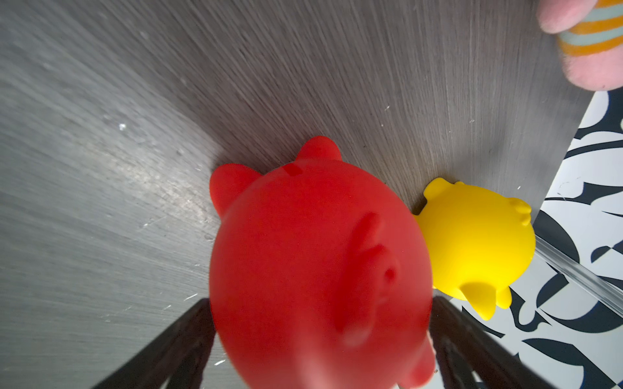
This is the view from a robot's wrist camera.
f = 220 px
Operator: How much more must the gripper move forward for its fingers to be level with the yellow piggy bank located at 474,224?
Robot: 9.9 cm
Operator: Which horizontal and vertical shift centers the end effector on the red pig located at 321,278?
Robot: right by 0.1 cm / up by 3.1 cm
Operator: The red pig located at 321,278 is how far from the camera?
Robot: 7.1 cm
Operator: Is the yellow piggy bank located at 474,224 left or right of the gripper, and by how much?
Robot: right by 14.2 cm
